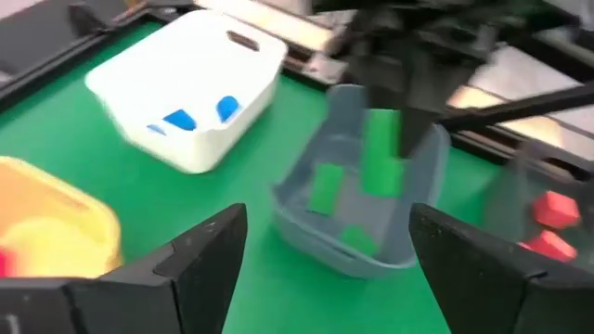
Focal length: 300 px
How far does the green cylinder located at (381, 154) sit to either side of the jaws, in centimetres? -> Right: 4.8 cm.
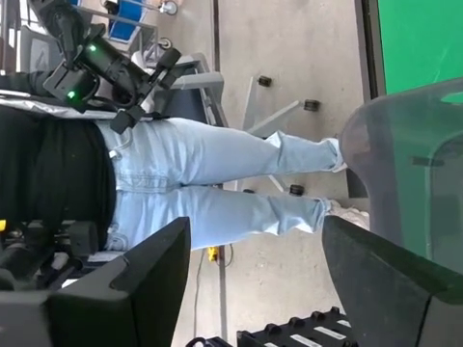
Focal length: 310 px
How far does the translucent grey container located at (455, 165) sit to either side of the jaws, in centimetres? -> Right: 12.8 cm.
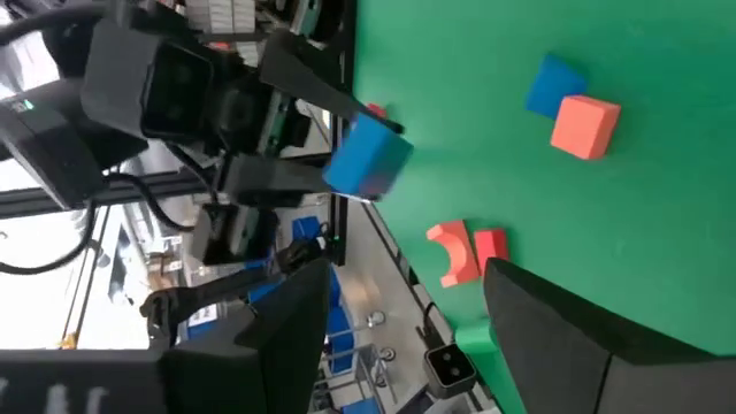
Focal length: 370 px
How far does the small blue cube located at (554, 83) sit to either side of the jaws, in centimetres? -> Right: 10.6 cm.
